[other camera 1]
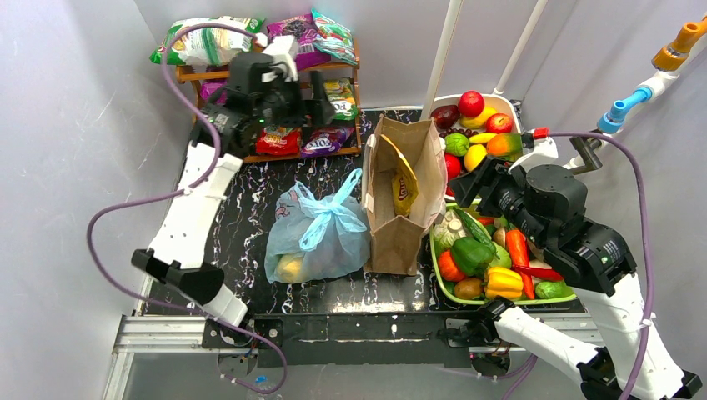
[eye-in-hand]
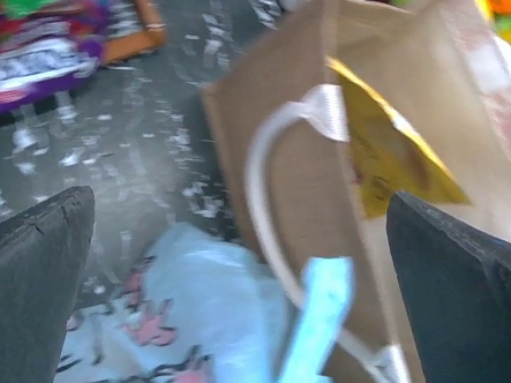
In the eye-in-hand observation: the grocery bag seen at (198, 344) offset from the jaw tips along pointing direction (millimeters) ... 26
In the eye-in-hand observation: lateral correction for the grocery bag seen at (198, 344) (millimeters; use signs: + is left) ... +29
